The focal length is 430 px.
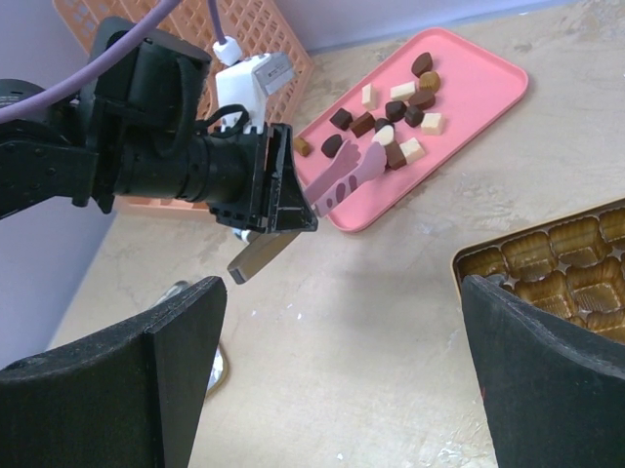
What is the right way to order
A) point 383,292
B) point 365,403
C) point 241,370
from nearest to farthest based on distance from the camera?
1. point 365,403
2. point 383,292
3. point 241,370

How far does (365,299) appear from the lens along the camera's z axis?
0.484m

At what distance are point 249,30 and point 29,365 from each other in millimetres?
628

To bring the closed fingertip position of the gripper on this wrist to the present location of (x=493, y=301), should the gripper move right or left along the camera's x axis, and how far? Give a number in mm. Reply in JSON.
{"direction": "right", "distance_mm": 39}

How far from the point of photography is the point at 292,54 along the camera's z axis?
2.290 feet

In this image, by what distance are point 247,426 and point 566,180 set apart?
445 mm

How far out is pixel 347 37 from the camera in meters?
0.737

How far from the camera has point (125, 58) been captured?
0.275 metres

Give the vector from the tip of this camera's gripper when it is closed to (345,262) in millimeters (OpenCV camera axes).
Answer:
(30, 18, 374)

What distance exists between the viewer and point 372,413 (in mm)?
421

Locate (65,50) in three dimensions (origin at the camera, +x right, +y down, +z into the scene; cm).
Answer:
(-44.4, -33.3, 80.5)

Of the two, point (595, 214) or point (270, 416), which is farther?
point (270, 416)

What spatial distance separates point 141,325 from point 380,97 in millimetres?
586

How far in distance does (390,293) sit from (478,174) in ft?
0.575

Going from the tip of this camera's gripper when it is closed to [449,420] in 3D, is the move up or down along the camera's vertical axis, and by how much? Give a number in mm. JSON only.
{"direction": "down", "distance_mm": 156}

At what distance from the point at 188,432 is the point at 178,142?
0.238 m

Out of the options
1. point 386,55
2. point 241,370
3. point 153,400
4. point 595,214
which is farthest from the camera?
point 386,55

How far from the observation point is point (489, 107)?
517 mm

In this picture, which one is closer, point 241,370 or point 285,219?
point 285,219

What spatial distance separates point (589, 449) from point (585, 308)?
343 mm

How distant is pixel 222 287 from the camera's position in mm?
149

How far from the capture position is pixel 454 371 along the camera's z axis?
398 mm

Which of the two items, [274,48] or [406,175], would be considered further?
[274,48]

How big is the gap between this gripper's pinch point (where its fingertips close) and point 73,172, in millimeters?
215

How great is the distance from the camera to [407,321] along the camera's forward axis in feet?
1.465

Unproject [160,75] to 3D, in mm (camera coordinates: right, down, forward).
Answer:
(-98, -103, 285)

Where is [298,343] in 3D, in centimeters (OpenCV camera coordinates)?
(-1.6, 13.0, 50.3)
